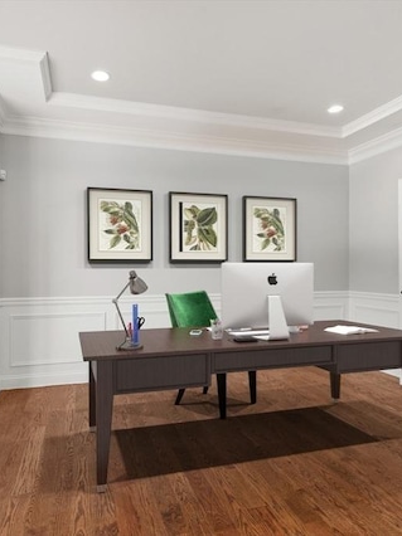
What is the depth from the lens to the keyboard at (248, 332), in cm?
261.7
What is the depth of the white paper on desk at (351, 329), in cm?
274.4
